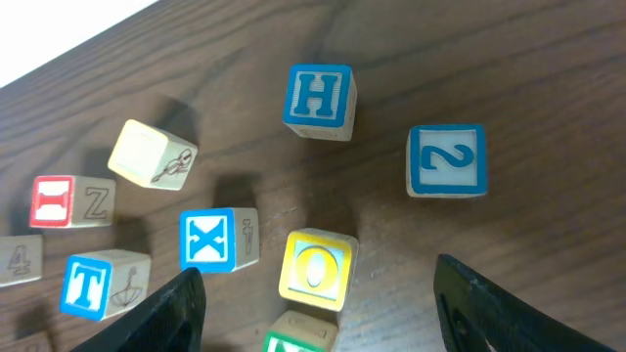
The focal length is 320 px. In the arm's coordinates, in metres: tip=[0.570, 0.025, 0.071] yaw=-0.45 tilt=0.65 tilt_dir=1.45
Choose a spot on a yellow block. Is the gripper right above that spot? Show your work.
Yellow block: at (320, 250)
Spot straight below the gripper: (336, 271)
Error right in the picture ≈ -0.007 m
Error up in the picture ≈ 0.010 m
Picture right, in the arm's axes = (cos(yaw), sin(yaw)) = (cos(-0.45), sin(-0.45)) = (0.900, -0.435)
Picture up, in the arm's axes = (-sin(yaw), cos(yaw)) = (0.435, 0.900)
Move = error right * picture right + error up * picture up = -0.007 * (0.900, -0.435) + 0.010 * (0.435, 0.900) = (-0.002, 0.012) m
Target = tip + move = (0.570, 0.025) + (-0.002, 0.012) = (0.568, 0.037) m
Length of the move = sqrt((-0.002)^2 + 0.012^2) = 0.012 m
Lined up (within 0.02 m)? 0.012 < 0.02, so yes
